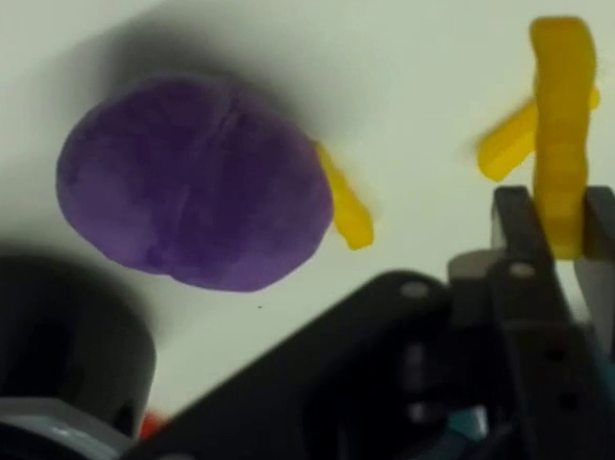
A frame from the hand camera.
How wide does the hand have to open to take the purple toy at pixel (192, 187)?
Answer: 8.5 cm
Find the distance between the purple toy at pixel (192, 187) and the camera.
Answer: 22.8 cm
